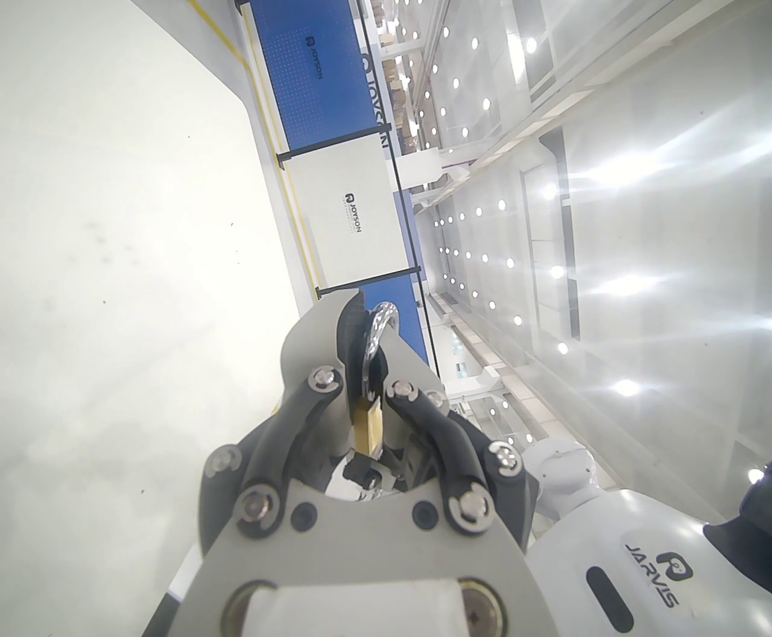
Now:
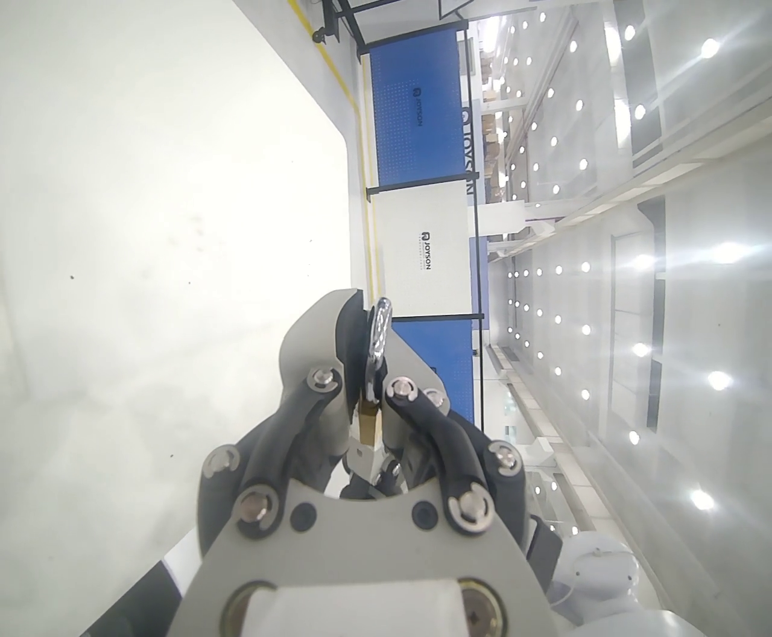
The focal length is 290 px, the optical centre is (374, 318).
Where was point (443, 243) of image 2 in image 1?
[369, 202]
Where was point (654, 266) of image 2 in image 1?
[559, 194]
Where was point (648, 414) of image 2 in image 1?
[571, 326]
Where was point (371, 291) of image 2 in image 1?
[305, 261]
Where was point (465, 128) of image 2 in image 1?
[368, 76]
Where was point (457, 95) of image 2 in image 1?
[354, 41]
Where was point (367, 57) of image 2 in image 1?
[247, 6]
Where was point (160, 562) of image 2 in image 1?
[166, 594]
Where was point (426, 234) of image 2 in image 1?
[349, 196]
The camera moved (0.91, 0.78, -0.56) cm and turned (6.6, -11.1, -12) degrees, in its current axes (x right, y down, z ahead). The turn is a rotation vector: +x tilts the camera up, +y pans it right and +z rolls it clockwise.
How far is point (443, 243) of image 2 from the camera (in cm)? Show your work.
Match in image 1: (369, 202)
Lens distortion: small
Without the rotation = (369, 202) rotated by (-6.6, 11.1, 12) degrees = (445, 244)
Shift in x = 445 - 443 = 2 px, too small to triangulate
Depth by eye: about 298.8 cm
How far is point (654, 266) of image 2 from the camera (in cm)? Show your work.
Match in image 1: (559, 194)
Lens distortion: too large to triangulate
Depth by eye: about 368.0 cm
